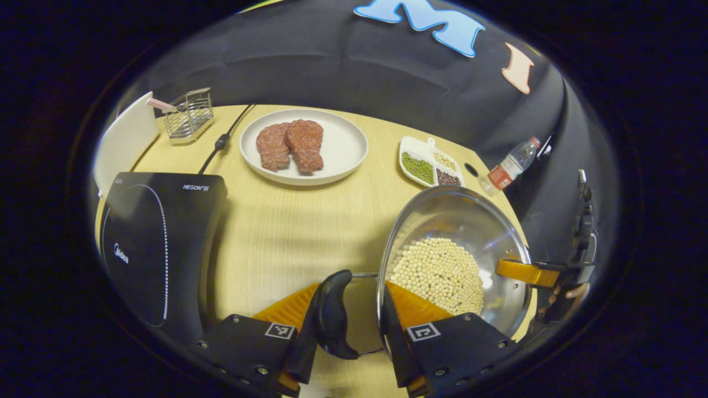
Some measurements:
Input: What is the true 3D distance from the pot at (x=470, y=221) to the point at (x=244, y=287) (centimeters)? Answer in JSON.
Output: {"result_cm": 31.9}
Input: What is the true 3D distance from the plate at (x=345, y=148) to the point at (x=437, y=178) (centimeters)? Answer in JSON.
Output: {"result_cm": 19.5}
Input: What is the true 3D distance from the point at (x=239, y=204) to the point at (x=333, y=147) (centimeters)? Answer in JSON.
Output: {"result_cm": 19.1}
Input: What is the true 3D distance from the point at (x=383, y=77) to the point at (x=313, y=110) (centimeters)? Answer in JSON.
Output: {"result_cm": 23.3}
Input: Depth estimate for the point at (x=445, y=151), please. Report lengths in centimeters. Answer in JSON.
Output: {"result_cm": 47.4}
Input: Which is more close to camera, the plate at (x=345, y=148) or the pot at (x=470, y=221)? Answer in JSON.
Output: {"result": "pot"}
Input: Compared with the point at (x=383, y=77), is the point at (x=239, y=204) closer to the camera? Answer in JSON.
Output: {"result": true}
